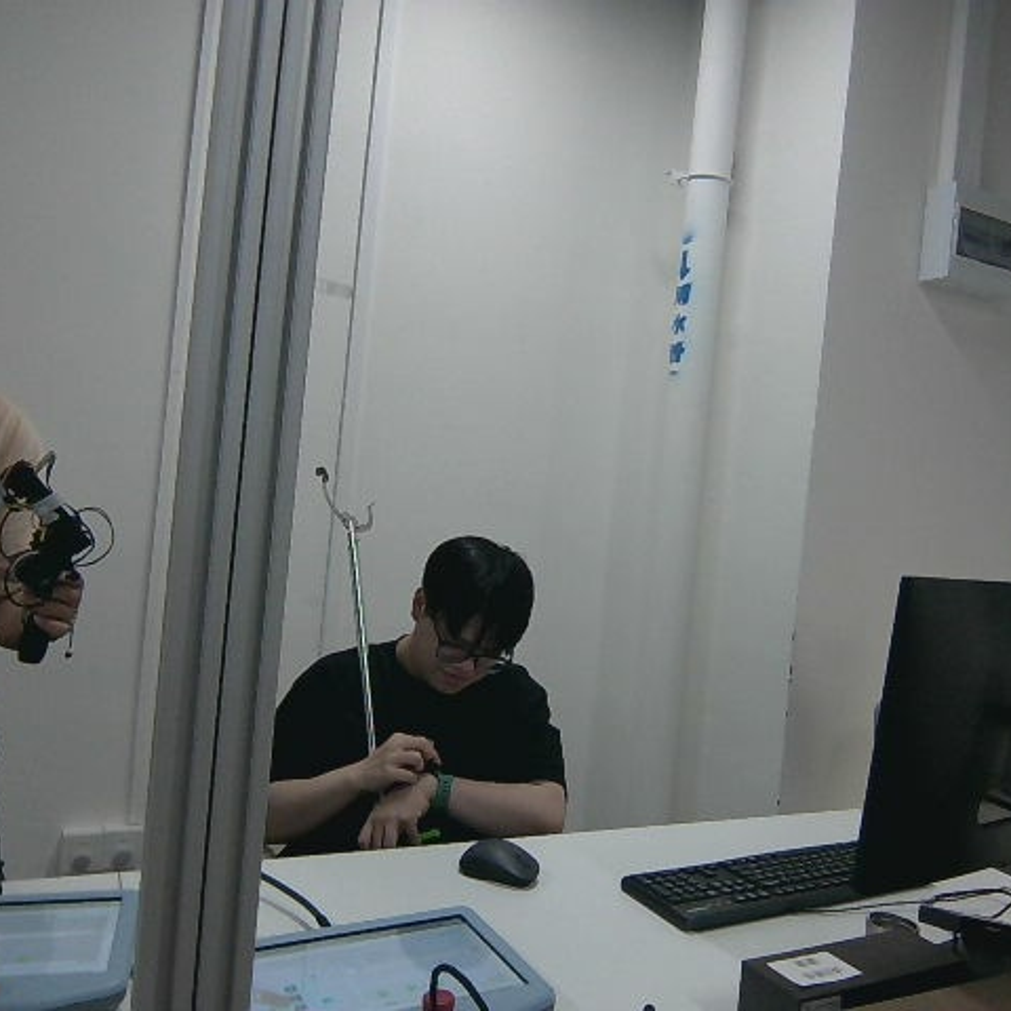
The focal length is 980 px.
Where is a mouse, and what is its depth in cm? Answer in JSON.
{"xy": [500, 862], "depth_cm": 125.2}
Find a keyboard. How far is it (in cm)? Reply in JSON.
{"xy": [757, 885], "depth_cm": 127.2}
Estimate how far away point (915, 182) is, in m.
2.504
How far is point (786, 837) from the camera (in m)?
1.521
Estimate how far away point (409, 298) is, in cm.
258.3
